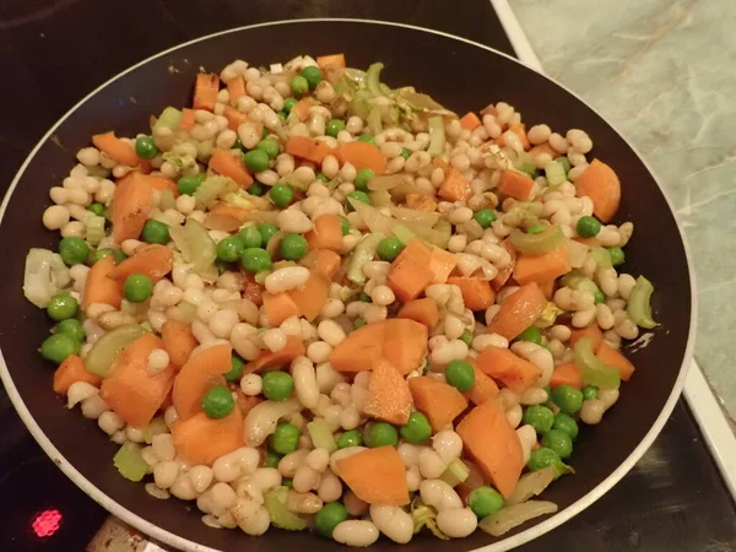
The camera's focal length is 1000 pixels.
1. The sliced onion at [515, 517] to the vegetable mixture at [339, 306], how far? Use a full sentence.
In the real scene, the sliced onion at [515, 517] and the vegetable mixture at [339, 306] are separated by 9.7 centimetres, point to point.
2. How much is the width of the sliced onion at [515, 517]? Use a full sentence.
In reality, the sliced onion at [515, 517] is 0.6 centimetres wide.
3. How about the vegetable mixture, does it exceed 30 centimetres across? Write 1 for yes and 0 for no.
0
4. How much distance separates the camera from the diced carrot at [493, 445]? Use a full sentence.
The diced carrot at [493, 445] is at a depth of 32.7 centimetres.
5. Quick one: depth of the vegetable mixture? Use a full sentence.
In camera coordinates, the vegetable mixture has a depth of 36.0 centimetres.
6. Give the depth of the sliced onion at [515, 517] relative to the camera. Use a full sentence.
In camera coordinates, the sliced onion at [515, 517] has a depth of 31.6 centimetres.
